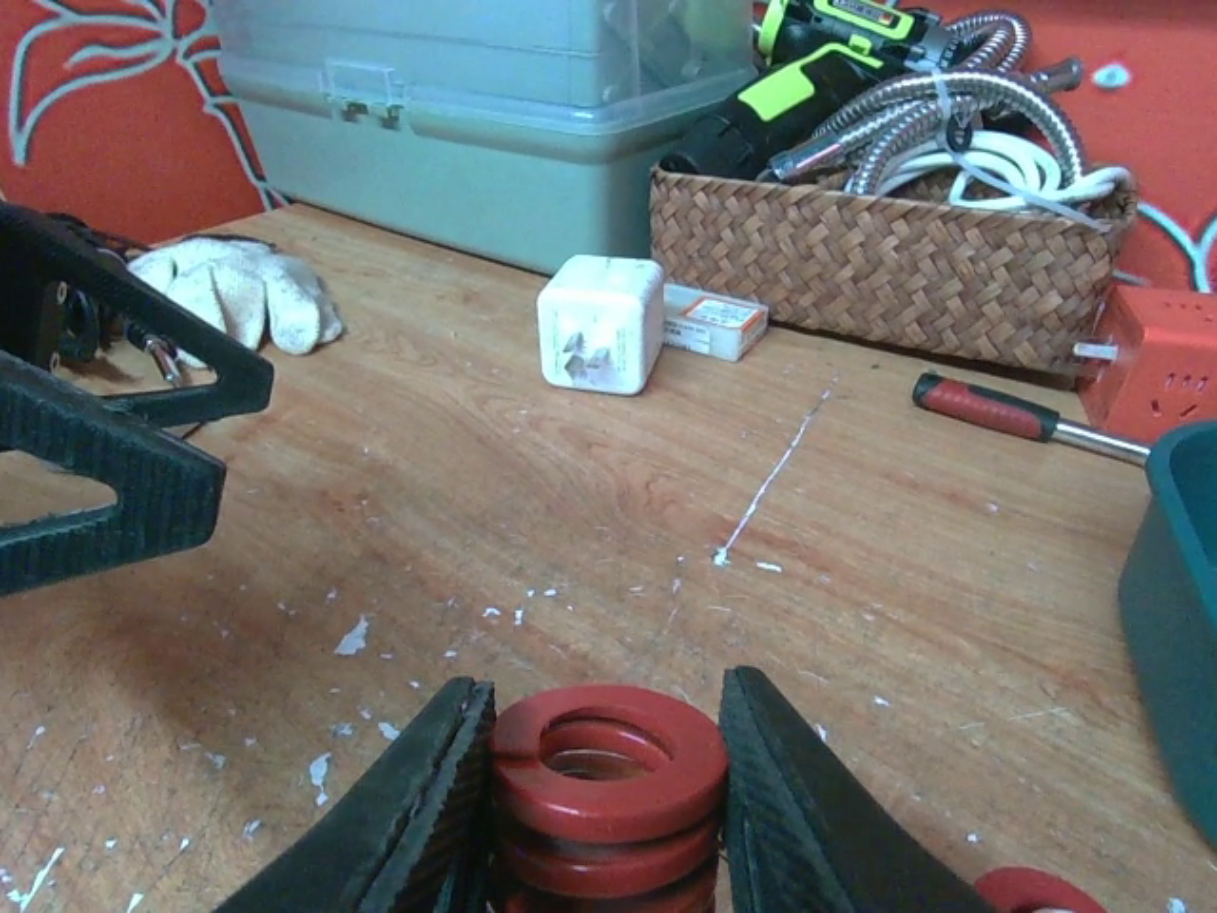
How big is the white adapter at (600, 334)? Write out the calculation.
Real size ~ 7.3 cm
Opposite edges: (600, 257), (600, 390)
Apparent size = 390 - 257 = 133 px
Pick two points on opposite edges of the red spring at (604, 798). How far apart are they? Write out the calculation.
Real size ~ 2.6 cm
Opposite edges: (495, 798), (723, 798)
Apparent size = 723 - 495 = 228 px
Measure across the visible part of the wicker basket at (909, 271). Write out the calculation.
Real size ~ 25.0 cm
Opposite edges: (653, 238), (1109, 284)
Apparent size = sqrt((1109 - 653)**2 + (284 - 238)**2) = 458 px
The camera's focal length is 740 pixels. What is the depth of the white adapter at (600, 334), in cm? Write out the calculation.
Distance from the camera = focal length * real size / apparent size = 740 * 7.3 / 133 = 40.6 cm
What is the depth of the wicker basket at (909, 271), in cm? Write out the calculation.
Distance from the camera = focal length * real size / apparent size = 740 * 25.0 / 458 = 40.4 cm
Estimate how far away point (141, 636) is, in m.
0.265
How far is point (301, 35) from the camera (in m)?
0.553
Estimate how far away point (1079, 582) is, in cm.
28.3
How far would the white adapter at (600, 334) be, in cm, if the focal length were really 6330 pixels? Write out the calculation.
Distance from the camera = focal length * real size / apparent size = 6330 * 7.3 / 133 = 347.4 cm
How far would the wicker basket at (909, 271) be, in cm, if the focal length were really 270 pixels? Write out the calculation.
Distance from the camera = focal length * real size / apparent size = 270 * 25.0 / 458 = 14.7 cm
